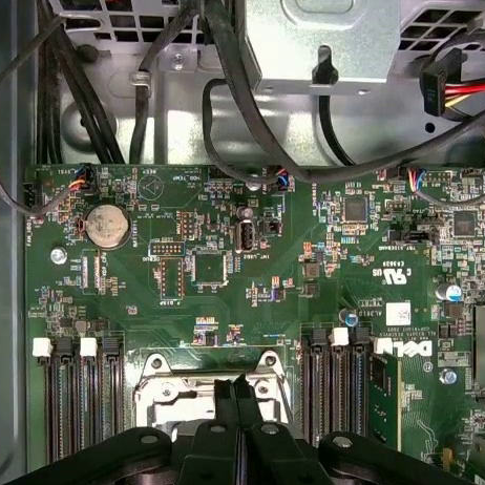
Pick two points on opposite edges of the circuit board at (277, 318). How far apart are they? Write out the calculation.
True span ~ 22.5 cm
Edge pixels: (27, 316), (474, 321)
Span in pixels = sqrt((474 - 27)**2 + (321 - 316)**2) = 447 px
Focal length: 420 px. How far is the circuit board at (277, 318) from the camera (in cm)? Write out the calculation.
Distance = focal length * true span / span in pixels = 420 * 22.5 / 447 = 21.1 cm
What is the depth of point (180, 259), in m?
0.203
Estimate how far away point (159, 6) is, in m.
0.177
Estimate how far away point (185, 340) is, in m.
0.203
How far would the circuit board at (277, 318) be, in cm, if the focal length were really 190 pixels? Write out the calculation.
Distance = focal length * true span / span in pixels = 190 * 22.5 / 447 = 9.6 cm
